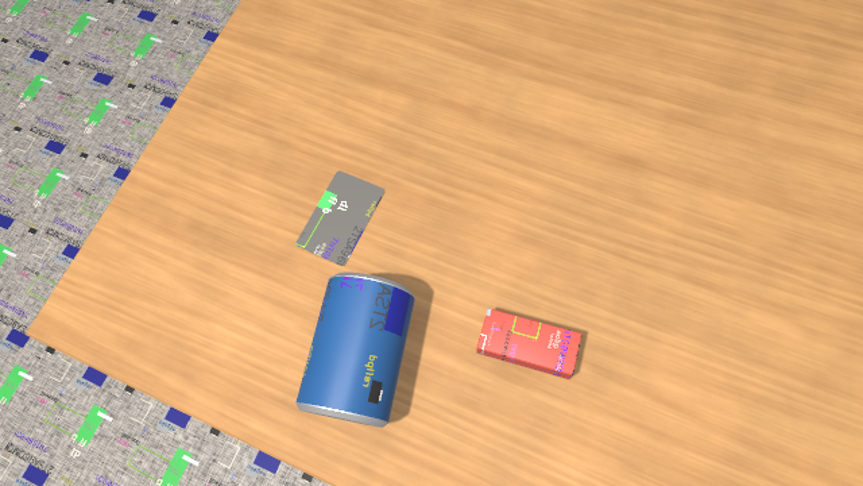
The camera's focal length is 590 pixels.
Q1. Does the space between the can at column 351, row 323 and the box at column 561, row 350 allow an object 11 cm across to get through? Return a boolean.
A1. False

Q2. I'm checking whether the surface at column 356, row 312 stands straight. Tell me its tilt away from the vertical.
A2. ~88°.

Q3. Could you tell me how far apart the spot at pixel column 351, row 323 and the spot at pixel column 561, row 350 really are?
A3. ~17 cm.

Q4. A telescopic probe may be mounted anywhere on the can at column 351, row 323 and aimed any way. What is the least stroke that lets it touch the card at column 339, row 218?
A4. ~3 cm.

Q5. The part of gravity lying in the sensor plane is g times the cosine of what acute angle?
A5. ~69°.

